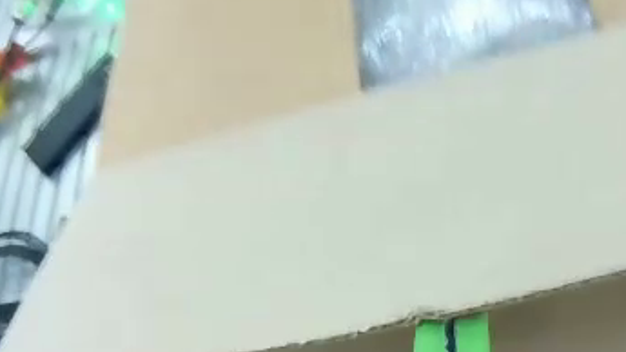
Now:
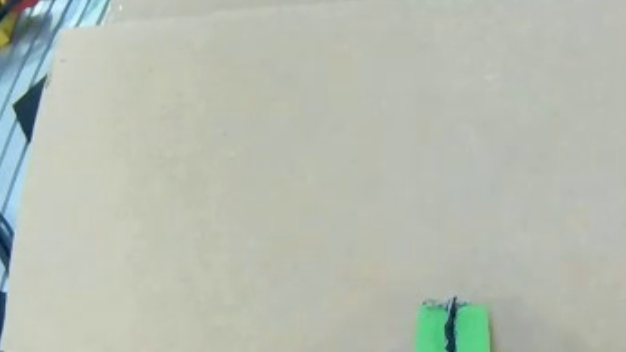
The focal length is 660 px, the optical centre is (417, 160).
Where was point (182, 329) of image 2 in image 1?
[245, 79]
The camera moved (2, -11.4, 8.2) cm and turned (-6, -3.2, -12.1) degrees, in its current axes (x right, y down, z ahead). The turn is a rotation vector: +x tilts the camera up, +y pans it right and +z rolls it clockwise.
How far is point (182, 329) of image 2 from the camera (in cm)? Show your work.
Match in image 1: (245, 79)
Lens distortion: too large to triangulate
Estimated depth ≈ 16.4 cm
